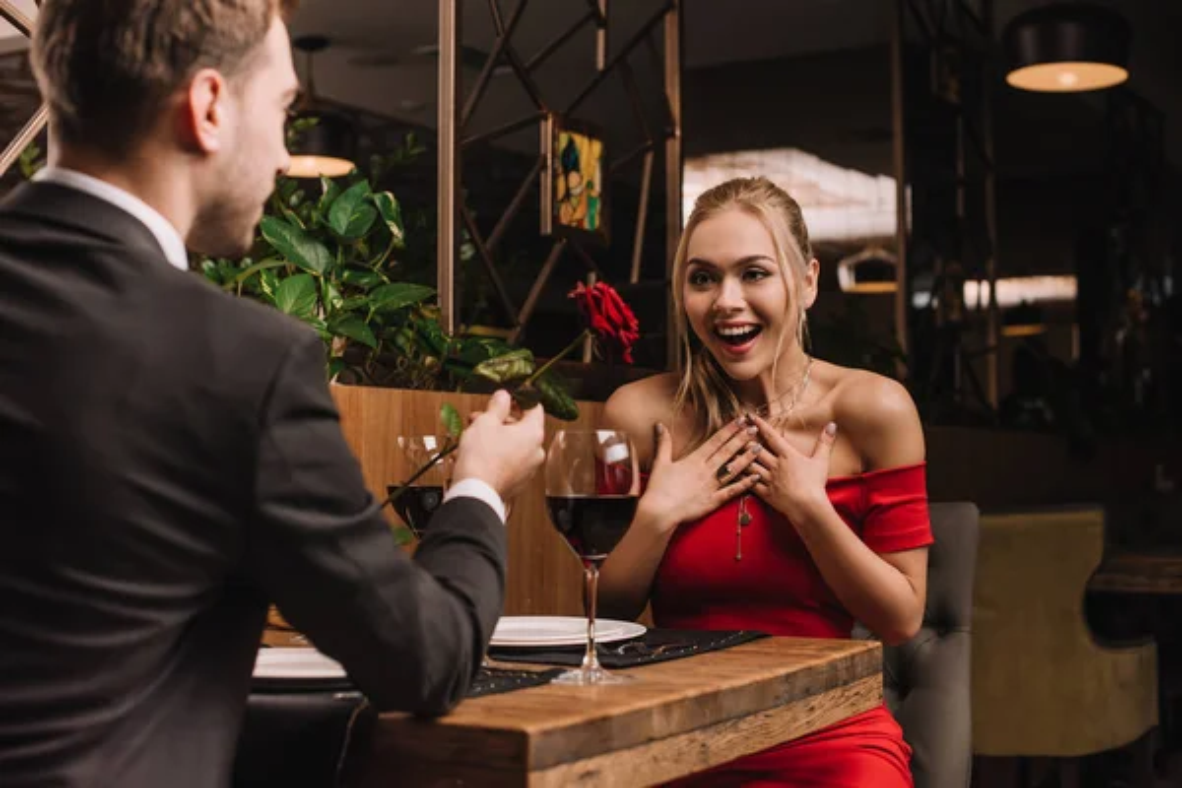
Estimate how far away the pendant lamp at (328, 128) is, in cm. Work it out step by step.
Edge pixels: (327, 35), (318, 178)
True span ≈ 30.0 cm
Apparent span = √((327 − 318)² + (178 − 35)²) = 143 px
Focal length ≈ 1430 px
Distance = focal length × true span ÷ apparent span = 1430 × 30.0 ÷ 143 = 300.0 cm
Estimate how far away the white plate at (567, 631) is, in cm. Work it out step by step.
Edge pixels: (494, 631), (645, 631)
True span ≈ 17.1 cm
Apparent span = 645 − 494 = 151 px
Distance = focal length × true span ÷ apparent span = 1430 × 17.1 ÷ 151 = 161.9 cm
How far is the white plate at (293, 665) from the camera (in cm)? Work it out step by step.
Edge pixels: (252, 672), (346, 672)
True span ≈ 8.8 cm
Apparent span = 346 − 252 = 94 px
Distance = focal length × true span ÷ apparent span = 1430 × 8.8 ÷ 94 = 133.9 cm
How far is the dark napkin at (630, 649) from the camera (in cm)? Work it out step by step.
Edge pixels: (509, 662), (761, 632)
True span ≈ 27.1 cm
Apparent span = √((761 − 509)² + (662 − 632)²) = 254 px
Distance = focal length × true span ÷ apparent span = 1430 × 27.1 ÷ 254 = 152.6 cm
